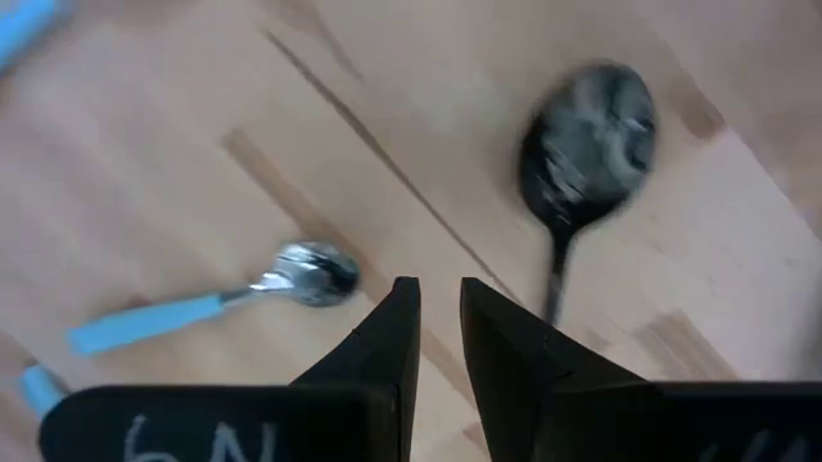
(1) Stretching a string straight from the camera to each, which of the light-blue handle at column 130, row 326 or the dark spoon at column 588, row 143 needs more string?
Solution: the light-blue handle
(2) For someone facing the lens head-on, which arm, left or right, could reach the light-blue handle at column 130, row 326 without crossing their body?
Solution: right
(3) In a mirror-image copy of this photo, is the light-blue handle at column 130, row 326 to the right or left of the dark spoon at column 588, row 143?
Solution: right
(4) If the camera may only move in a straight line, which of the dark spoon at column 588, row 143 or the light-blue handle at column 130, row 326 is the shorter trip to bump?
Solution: the dark spoon
